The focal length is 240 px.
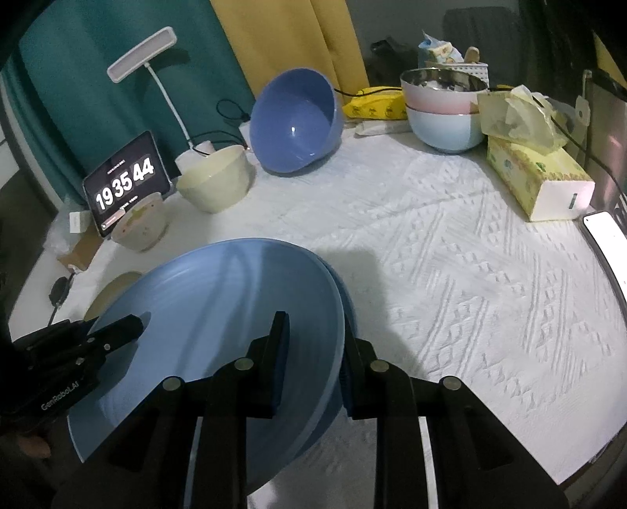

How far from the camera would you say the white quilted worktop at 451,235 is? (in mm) 188 millimeters
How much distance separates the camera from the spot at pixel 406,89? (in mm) 230 millimeters
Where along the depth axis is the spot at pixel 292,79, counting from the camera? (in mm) 307 millimeters
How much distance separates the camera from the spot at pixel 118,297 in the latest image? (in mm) 157 millimeters
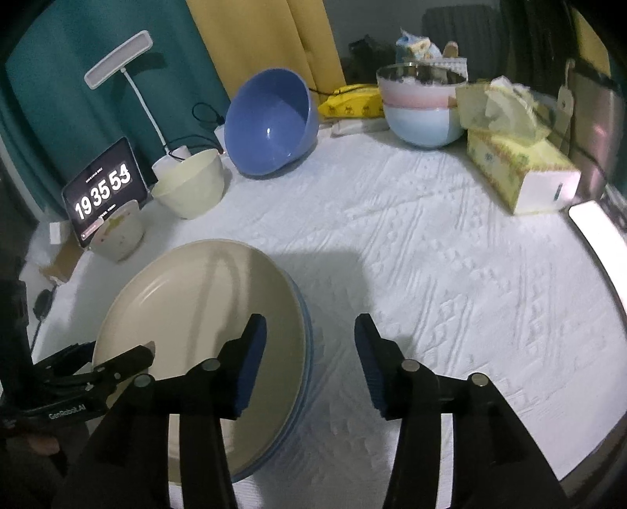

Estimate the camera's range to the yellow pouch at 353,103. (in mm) 344 millimeters
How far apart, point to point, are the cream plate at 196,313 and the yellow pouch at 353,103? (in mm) 382 millimeters
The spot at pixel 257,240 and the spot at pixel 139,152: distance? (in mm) 461 millimeters
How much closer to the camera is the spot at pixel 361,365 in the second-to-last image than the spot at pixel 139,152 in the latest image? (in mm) 353 millimeters
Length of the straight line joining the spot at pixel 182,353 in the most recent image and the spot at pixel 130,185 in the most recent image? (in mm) 464 millimeters
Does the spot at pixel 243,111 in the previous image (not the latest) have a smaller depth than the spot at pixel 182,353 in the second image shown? No
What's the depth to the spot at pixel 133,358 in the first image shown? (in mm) 137 millimeters
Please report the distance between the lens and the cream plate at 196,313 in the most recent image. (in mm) 183 millimeters
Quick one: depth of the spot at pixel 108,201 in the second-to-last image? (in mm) 433 millimeters
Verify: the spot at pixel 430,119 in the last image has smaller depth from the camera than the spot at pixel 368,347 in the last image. No
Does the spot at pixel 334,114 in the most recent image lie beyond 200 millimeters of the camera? Yes
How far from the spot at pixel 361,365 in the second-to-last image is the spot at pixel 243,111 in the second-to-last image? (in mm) 538 millimeters
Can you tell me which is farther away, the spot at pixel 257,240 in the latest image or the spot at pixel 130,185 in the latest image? The spot at pixel 130,185 in the latest image
